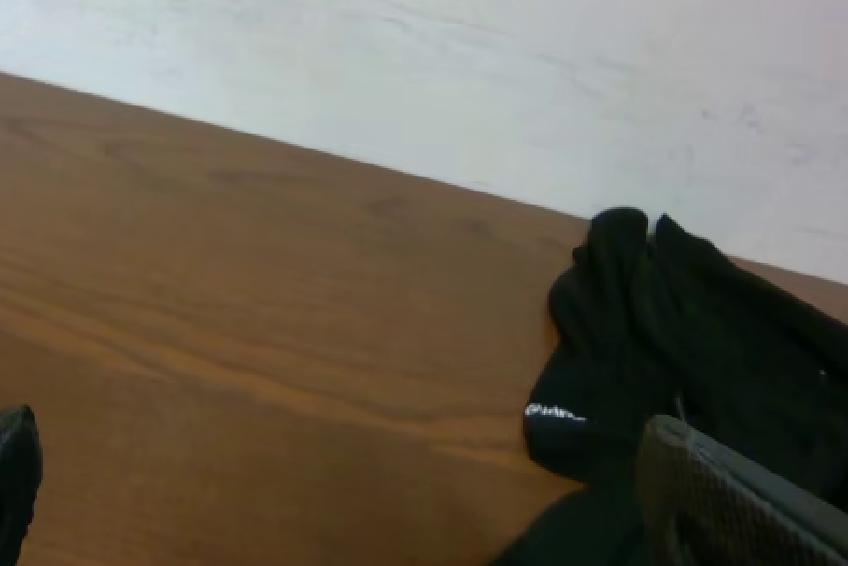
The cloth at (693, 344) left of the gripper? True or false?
False

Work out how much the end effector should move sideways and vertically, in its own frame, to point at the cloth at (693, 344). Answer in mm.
right: 254, down: 178

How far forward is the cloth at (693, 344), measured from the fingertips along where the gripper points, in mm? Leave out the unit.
292

